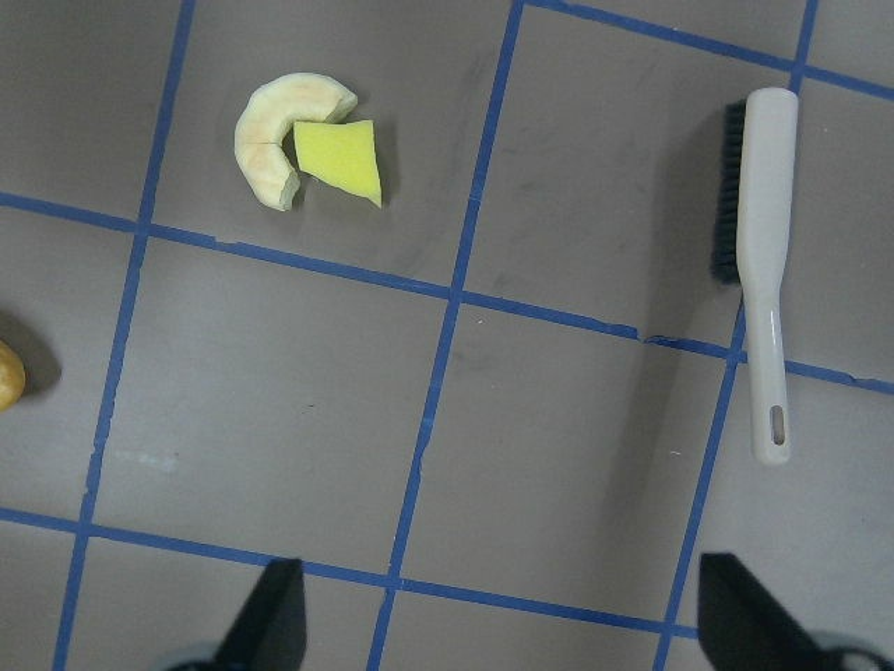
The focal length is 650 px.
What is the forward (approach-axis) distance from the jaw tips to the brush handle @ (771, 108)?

13.3 in.

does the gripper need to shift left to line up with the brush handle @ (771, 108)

No.

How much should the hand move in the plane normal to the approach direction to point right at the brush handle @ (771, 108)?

8.7 in to the right, 7.6 in up.

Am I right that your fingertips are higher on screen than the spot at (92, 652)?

Yes.

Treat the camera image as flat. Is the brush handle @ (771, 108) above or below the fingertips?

Above.

